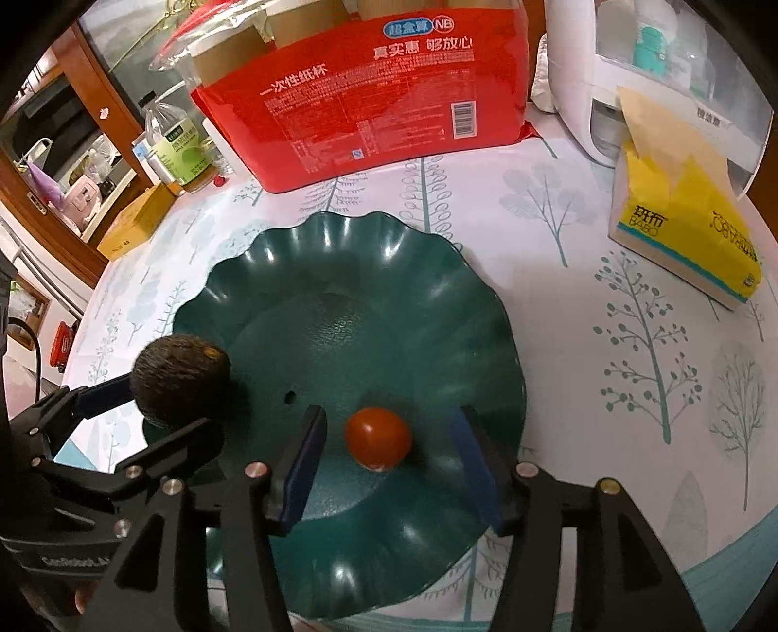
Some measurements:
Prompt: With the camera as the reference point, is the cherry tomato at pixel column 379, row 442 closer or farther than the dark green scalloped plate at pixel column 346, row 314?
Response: Closer

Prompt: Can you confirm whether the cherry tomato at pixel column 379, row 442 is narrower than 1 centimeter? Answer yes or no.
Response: No

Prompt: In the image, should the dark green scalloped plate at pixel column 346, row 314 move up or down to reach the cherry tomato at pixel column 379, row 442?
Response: Down

